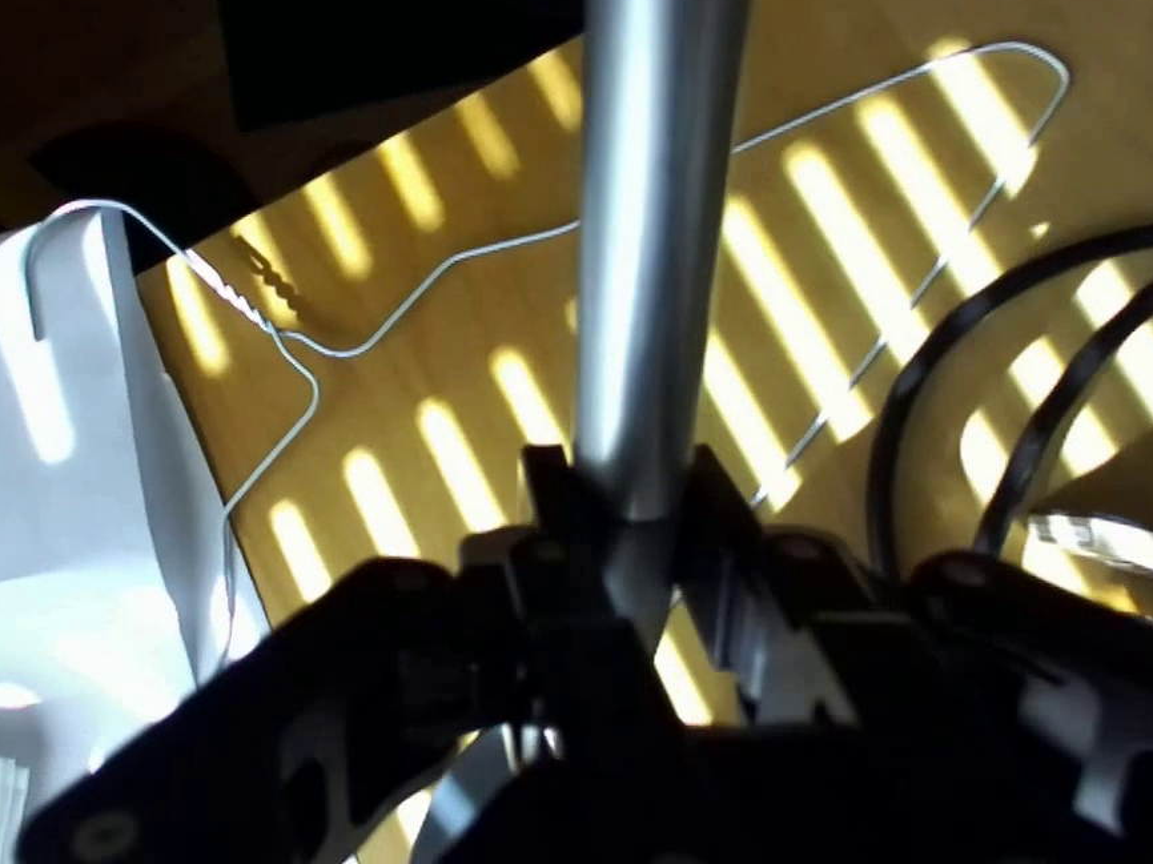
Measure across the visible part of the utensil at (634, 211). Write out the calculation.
Physical span ≈ 1.7 cm
Edge pixels: (582, 209), (721, 215)
Apparent span = √((721 − 582)² + (215 − 209)²) = 139 px
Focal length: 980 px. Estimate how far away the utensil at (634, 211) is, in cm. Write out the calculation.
Depth = focal length × physical span ÷ apparent span = 980 × 1.7 ÷ 139 = 12.0 cm
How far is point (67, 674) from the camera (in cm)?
29.8
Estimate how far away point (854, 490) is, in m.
0.293
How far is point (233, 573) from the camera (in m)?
0.307
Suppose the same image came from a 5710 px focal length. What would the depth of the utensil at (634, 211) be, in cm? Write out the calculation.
Depth = focal length × physical span ÷ apparent span = 5710 × 1.7 ÷ 139 = 69.8 cm
